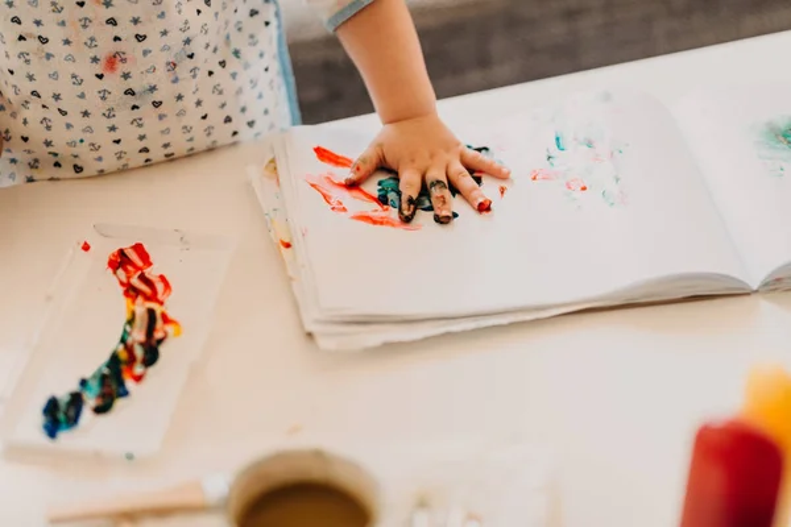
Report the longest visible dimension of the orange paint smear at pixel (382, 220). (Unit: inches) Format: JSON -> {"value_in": 1.9}
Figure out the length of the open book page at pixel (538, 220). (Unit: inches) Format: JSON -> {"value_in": 10.9}
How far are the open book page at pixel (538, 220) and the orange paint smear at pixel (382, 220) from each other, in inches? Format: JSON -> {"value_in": 4.1}
